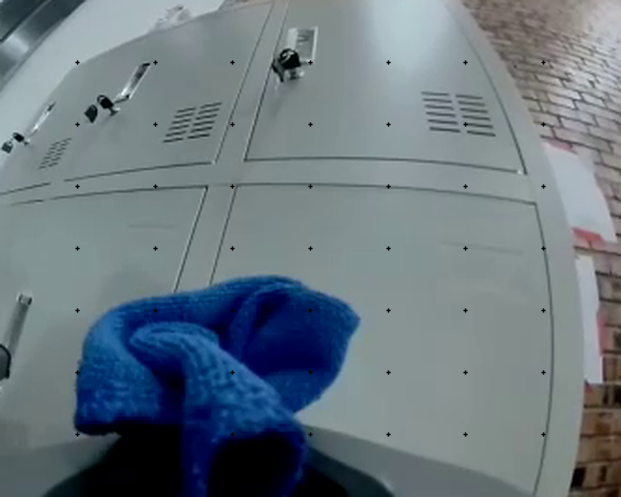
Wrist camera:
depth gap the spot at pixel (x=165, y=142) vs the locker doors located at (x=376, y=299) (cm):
10.5
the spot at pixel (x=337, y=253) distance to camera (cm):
21.9
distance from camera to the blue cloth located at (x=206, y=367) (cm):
6.3
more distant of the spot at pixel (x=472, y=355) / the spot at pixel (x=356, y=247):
spot at pixel (x=356, y=247)
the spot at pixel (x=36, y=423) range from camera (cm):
16.1
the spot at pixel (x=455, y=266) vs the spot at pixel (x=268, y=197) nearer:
spot at pixel (x=455, y=266)
